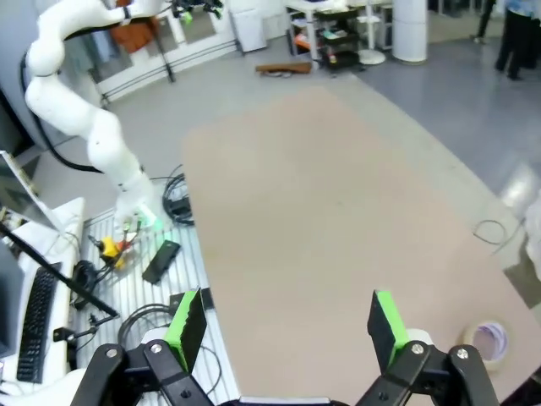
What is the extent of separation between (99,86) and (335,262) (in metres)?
4.27

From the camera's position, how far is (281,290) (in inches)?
24.69

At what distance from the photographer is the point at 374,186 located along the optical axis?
756 millimetres

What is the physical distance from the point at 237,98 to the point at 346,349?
2.88 m

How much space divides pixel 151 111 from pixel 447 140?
307.8 centimetres

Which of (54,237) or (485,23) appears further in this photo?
(485,23)

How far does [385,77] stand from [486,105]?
1.09 m

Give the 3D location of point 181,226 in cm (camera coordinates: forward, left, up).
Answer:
(100.3, 30.2, -5.4)

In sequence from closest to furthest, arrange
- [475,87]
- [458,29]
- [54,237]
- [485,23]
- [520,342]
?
[520,342], [54,237], [475,87], [485,23], [458,29]

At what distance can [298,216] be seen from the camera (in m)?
0.74

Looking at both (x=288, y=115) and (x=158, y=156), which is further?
(x=158, y=156)

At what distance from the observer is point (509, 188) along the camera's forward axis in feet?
5.53

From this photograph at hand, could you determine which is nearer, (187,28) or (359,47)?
(359,47)

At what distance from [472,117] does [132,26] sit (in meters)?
3.94

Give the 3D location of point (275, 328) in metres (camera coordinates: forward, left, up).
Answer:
(0.573, -0.008, -0.233)

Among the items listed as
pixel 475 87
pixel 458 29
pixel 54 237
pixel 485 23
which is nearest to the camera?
pixel 54 237

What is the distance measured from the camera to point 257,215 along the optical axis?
2.537 feet

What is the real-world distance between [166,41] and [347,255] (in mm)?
4082

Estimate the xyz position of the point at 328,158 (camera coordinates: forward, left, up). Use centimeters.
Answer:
(85.8, -16.4, 14.8)

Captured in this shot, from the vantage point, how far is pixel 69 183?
106.66 inches

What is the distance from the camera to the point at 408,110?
2.41 meters

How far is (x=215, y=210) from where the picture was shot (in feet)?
2.67

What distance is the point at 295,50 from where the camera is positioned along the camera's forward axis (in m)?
3.42
